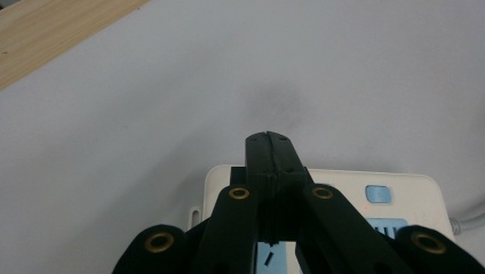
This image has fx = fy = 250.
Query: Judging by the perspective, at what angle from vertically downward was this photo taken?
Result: Approx. 23 deg
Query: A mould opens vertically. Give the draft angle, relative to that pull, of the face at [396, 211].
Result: Approx. 89 deg
